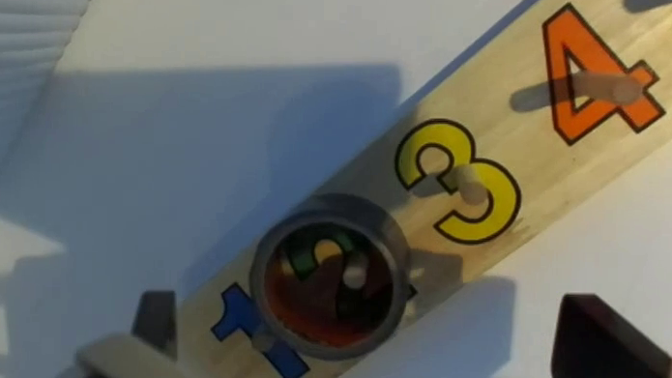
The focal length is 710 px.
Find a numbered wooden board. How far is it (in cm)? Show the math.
Position in the image: (624, 21)
Endpoints: (531, 6), (641, 158)
Apparent size = sqrt((641 - 531)^2 + (158 - 6)^2) = 188 px
Actual size: about 5.3 cm
Depth = focal length * actual size / apparent size = 710 * 5.3 / 188 = 20.0 cm
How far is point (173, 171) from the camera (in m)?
0.25
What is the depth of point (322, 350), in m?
0.22
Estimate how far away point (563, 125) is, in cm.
20.5
